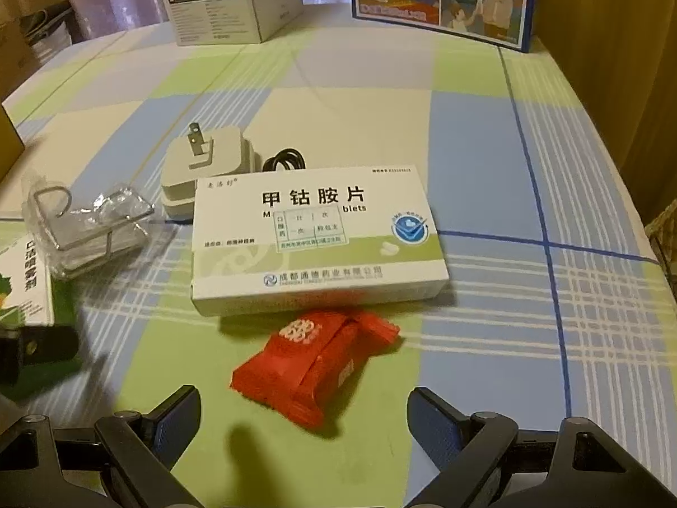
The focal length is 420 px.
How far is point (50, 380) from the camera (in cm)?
20.8
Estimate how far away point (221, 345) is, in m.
0.212
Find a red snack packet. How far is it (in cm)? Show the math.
Position in the image: (309, 359)
Edge pixels: (282, 329), (343, 382)
Size in the image = √((343 − 282)² + (382 − 329)²) = 81 px
Actual size ≈ 3.6 cm
Depth = focal length × actual size ÷ size in the image = 420 × 3.6 ÷ 81 = 18.7 cm
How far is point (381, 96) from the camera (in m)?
0.330
